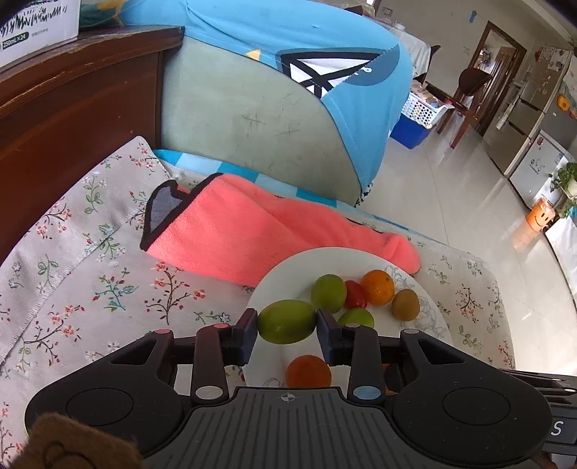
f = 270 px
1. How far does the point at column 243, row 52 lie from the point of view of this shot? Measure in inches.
I'd say 9.9 inches.
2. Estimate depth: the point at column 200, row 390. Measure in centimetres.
It's 6.2 centimetres away.
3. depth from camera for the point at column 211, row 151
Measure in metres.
About 0.361 metres.
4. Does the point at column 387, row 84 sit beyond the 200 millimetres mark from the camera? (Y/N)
Y.
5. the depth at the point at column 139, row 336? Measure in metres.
Maybe 0.175 metres.
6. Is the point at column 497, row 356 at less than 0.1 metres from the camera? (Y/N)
N.
